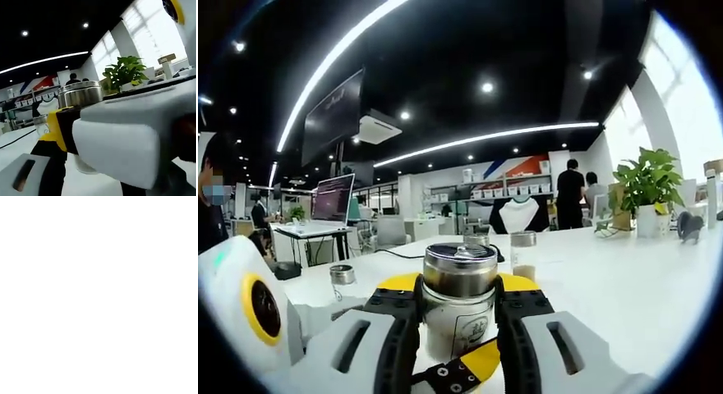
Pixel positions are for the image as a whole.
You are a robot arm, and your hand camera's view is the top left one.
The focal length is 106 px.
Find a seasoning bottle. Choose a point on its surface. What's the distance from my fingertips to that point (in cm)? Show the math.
Where the fingertips would meet: at (89, 125), depth ≈ 12.4 cm
Seasoning bottle: at (80, 93), depth ≈ 8.4 cm
Ahead = object depth - fingertip depth = 8.4 - 12.4 = -4.0 cm
Right of the fingertips ≈ -0.7 cm
Down from the fingertips ≈ -4.3 cm
Total distance = √(ahead² + right² + down²) = √((-4.0)² + (-0.7)² + (-4.3)²) = 5.9 cm
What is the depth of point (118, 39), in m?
2.848
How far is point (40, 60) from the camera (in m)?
3.460
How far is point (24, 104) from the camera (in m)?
4.161
